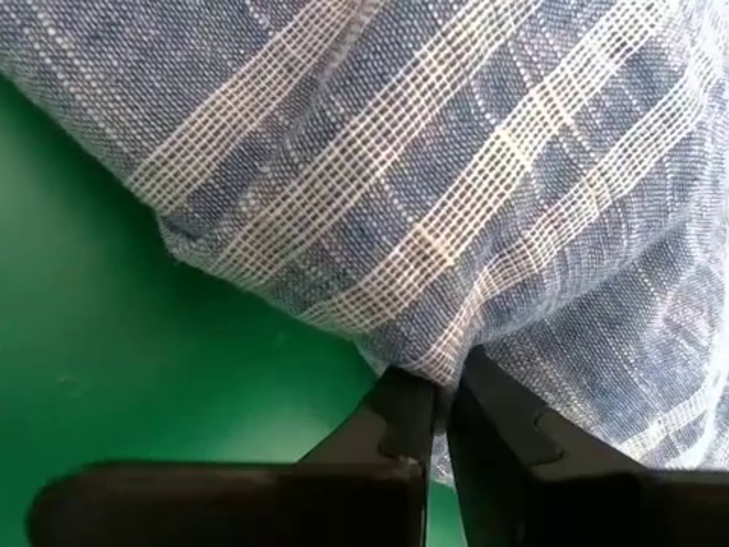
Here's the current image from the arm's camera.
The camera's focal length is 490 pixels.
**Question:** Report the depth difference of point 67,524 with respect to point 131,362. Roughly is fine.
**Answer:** -5 cm

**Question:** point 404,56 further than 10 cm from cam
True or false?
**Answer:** False

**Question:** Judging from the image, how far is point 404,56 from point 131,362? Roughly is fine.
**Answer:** 7 cm

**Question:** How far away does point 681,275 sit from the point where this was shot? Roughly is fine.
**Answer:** 12 cm

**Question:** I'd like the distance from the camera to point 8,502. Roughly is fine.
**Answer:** 7 cm

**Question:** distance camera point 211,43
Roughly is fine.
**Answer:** 8 cm

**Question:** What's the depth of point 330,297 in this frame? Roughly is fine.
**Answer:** 8 cm

